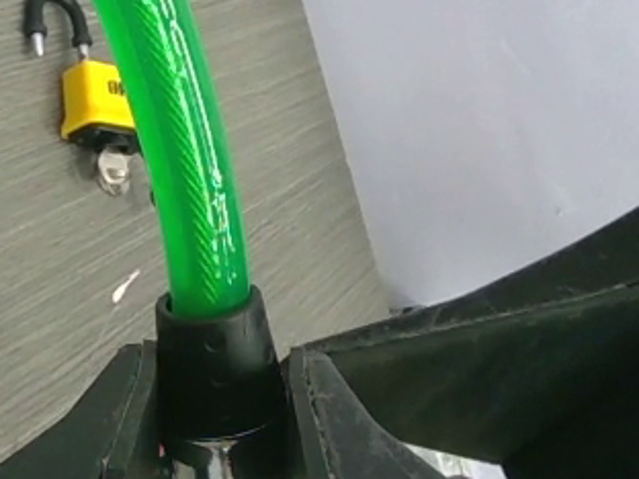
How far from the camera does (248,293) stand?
139 mm

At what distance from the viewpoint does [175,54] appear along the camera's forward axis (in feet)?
0.394

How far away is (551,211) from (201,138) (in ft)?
1.993

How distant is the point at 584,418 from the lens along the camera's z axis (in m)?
0.210

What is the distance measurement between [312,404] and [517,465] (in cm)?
12.0

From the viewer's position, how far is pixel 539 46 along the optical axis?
0.662 metres

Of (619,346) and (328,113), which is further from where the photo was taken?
(328,113)

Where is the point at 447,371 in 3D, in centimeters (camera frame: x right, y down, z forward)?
(2.5, 2.7, 18.2)

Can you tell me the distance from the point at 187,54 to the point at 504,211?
2.024 ft

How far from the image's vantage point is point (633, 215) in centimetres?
19.5

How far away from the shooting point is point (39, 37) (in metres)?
0.421

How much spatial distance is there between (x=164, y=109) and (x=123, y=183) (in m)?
0.349

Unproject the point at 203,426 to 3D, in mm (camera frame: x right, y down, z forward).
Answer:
(-18, 29, 135)

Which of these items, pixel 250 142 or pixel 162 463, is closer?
pixel 162 463

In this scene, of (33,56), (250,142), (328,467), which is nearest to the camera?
(328,467)

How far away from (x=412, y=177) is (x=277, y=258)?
191 millimetres

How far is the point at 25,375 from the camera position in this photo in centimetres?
39.1

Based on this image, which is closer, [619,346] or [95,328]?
[619,346]

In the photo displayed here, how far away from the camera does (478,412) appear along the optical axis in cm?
19.8

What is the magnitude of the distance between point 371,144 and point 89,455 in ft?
2.171

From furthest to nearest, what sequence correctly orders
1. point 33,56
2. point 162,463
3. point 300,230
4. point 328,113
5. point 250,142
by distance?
point 328,113, point 300,230, point 250,142, point 33,56, point 162,463

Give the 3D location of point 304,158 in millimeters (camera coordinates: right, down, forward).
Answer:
(-13, -58, 643)

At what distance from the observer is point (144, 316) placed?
1.533 feet
